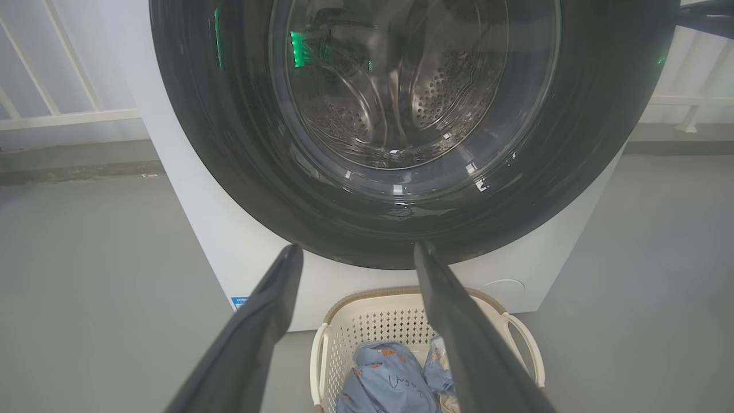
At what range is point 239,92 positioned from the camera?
28.2cm

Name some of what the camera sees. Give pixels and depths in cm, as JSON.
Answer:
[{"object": "washing machine door", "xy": [229, 183], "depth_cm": 31.9}]

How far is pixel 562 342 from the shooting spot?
51.4cm

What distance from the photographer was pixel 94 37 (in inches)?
33.72

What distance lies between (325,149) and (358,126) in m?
0.053

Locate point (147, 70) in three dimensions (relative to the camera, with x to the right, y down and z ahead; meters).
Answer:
(-0.216, -0.127, 0.272)

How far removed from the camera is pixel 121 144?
3.630 feet

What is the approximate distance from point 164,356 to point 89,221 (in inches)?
25.19

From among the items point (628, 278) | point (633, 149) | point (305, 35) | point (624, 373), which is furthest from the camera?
point (633, 149)

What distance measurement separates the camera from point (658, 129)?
125.7 cm

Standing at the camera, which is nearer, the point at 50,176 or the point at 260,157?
the point at 260,157

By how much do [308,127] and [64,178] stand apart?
1287mm

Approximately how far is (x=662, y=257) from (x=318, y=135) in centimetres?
90.4

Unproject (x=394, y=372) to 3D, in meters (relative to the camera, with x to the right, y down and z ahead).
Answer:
(0.041, 0.248, 0.403)

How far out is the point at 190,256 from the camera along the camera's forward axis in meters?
0.726

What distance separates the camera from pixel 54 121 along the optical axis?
970 millimetres

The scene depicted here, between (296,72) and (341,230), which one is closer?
(296,72)

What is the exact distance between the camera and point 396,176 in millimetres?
400
